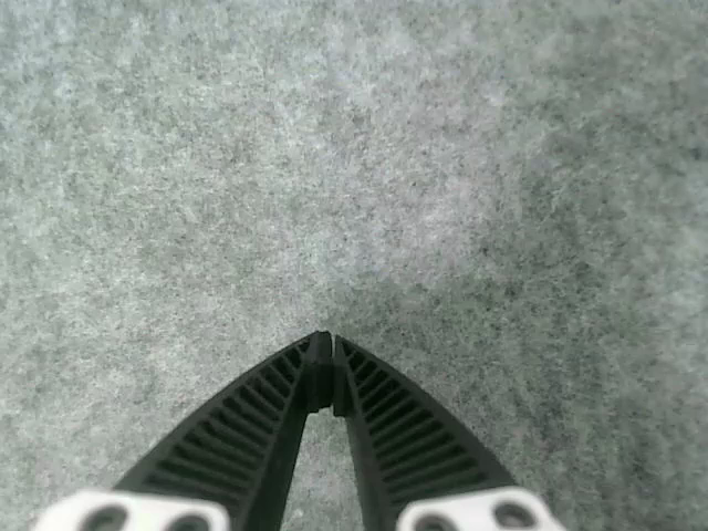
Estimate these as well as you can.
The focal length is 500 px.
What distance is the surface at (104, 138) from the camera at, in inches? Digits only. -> 5.8
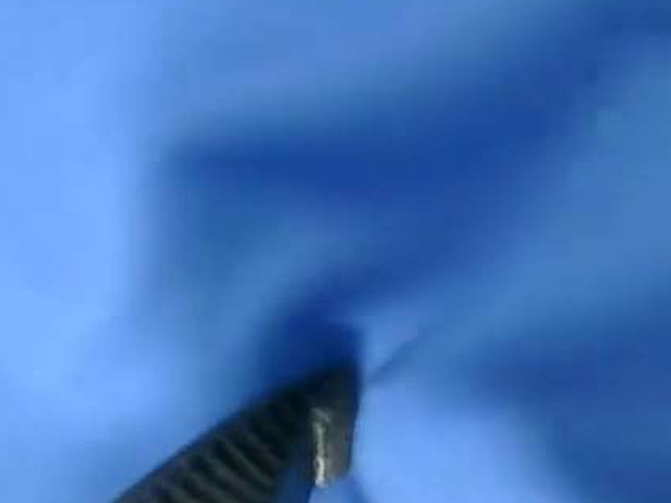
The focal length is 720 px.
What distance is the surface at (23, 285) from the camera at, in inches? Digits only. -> 4.8
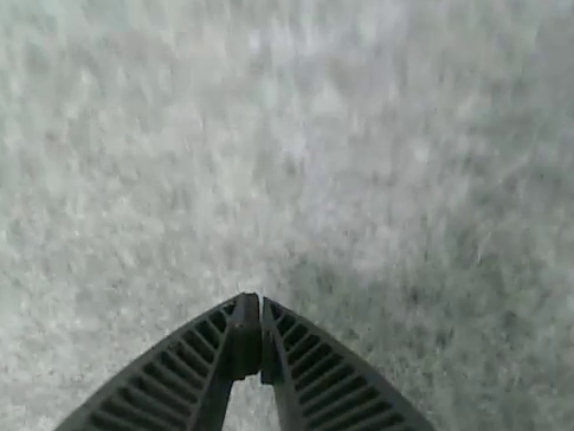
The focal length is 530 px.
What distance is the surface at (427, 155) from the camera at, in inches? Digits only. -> 5.8
